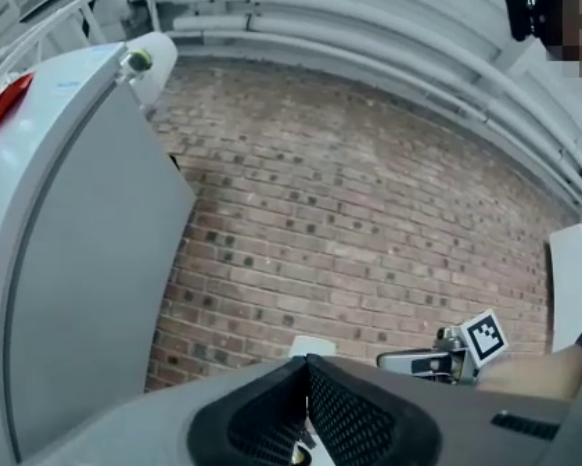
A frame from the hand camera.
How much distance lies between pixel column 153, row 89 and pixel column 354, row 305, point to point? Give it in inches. Looks like 39.3 in.
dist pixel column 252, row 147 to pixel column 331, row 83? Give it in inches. Just about 26.6 in.
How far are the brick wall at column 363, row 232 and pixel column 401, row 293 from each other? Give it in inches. About 11.4 in apart.
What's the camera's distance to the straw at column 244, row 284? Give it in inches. No straw in view, so I can't say.
